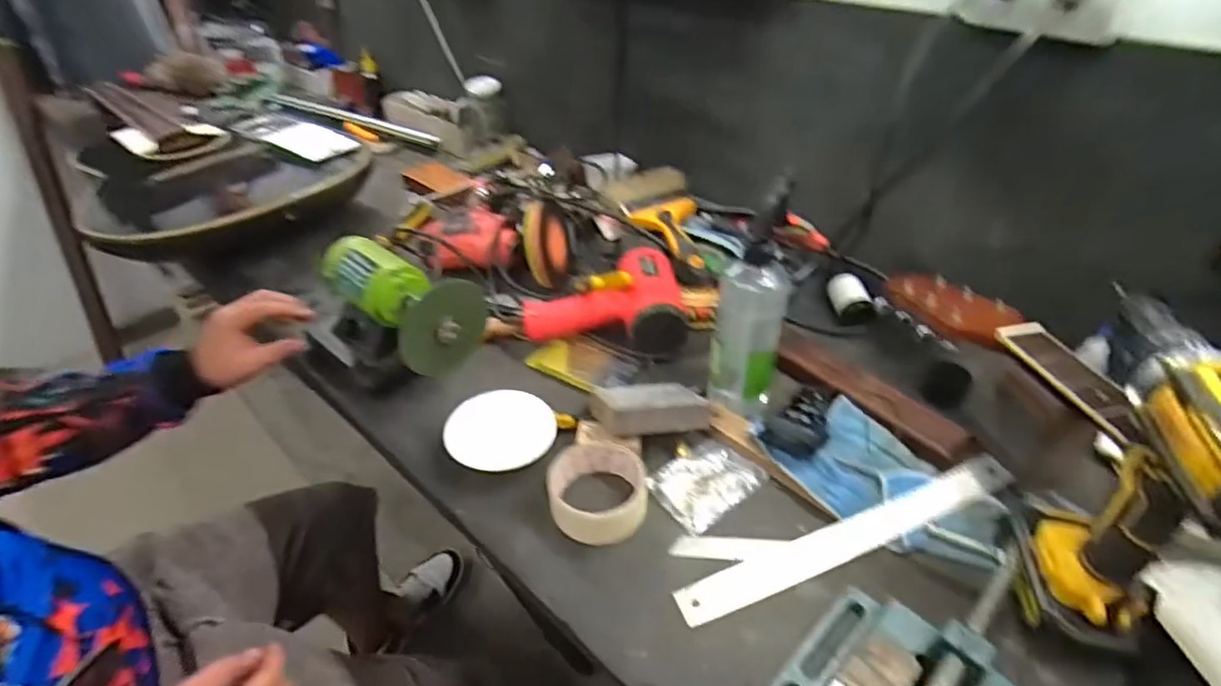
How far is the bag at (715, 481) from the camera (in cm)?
57.2
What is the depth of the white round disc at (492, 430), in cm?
59.0
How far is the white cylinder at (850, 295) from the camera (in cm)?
77.1
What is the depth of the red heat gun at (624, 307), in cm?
74.2
